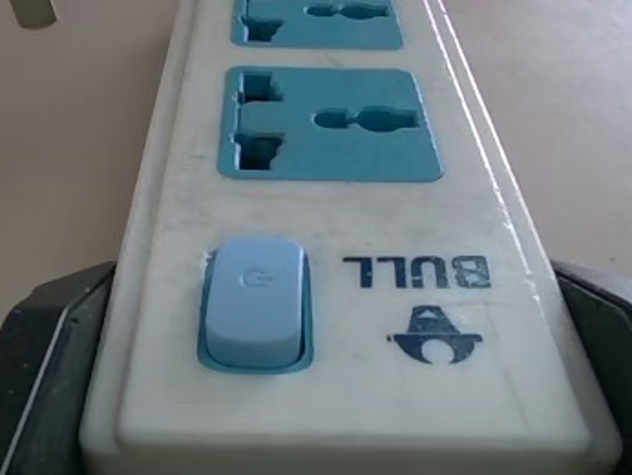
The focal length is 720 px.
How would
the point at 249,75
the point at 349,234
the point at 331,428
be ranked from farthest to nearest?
the point at 249,75 → the point at 349,234 → the point at 331,428

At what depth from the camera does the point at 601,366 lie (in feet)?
0.269

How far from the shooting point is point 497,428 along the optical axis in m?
0.074

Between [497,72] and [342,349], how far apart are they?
0.440 ft

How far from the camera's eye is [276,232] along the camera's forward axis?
0.095 meters

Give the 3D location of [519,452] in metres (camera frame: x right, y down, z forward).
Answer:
(0.020, 0.021, 0.073)

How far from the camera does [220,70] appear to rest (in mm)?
127

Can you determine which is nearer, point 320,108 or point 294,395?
point 294,395

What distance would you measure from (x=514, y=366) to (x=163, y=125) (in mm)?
67

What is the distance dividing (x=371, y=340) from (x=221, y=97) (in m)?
0.056

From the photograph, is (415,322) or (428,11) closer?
(415,322)

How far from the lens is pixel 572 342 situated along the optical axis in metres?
0.084

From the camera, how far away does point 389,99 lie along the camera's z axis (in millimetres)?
121

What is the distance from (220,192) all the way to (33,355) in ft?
0.126

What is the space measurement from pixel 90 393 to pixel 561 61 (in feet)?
0.546

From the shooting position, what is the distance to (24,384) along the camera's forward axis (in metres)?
0.066

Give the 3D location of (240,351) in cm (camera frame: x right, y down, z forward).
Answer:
(-0.8, 1.2, 7.7)

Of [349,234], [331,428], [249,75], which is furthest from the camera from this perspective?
[249,75]

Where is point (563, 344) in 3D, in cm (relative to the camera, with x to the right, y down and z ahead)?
(2.8, 1.2, 8.3)

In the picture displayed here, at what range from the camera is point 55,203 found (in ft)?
0.465

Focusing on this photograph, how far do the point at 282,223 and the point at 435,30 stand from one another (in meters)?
0.070

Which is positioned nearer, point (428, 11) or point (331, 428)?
point (331, 428)

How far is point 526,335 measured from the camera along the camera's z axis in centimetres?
8.4
